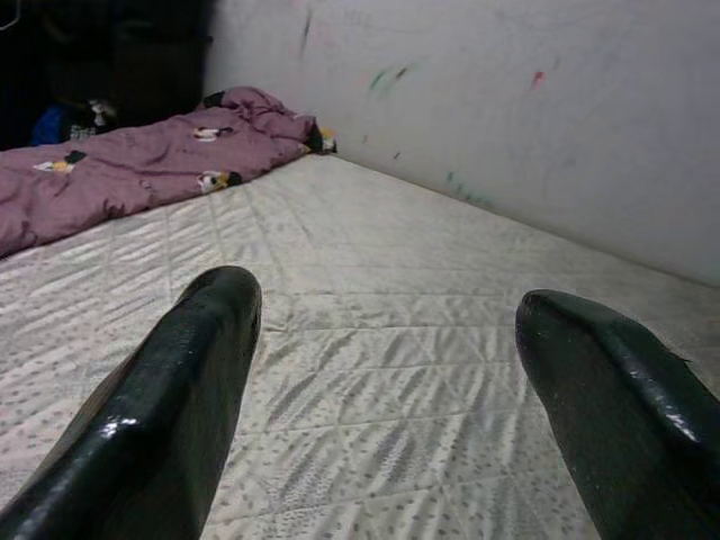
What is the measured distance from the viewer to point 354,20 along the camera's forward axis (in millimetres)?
1405

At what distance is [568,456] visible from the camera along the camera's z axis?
8.2 cm

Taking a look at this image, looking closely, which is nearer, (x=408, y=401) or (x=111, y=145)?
(x=408, y=401)

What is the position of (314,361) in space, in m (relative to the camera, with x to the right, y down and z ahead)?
(-0.069, 0.136, 0.678)

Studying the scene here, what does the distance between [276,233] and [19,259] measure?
455 mm

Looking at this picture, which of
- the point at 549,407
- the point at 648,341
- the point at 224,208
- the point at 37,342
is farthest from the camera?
the point at 224,208

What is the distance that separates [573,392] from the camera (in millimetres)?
80

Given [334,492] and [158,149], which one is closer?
[334,492]

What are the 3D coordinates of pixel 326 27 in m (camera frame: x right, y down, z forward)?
(-0.107, -0.772, 1.450)

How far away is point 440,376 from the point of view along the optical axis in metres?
0.709

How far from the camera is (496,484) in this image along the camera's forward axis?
0.559m

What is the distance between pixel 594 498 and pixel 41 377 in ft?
2.164

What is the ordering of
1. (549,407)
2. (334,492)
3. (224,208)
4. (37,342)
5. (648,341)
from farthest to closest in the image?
(224,208) → (37,342) → (334,492) → (549,407) → (648,341)

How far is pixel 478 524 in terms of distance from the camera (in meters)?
0.508

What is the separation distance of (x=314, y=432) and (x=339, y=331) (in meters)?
0.210

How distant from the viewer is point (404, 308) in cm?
85.0

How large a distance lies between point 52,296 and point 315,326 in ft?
1.319

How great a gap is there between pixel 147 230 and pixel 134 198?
0.105 m

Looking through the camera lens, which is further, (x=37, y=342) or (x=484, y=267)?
(x=484, y=267)

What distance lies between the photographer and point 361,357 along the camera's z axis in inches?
27.82

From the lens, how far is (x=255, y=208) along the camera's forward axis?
1088 mm

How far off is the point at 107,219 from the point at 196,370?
3.214ft

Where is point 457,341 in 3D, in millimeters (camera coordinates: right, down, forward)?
(168, 124, 794)
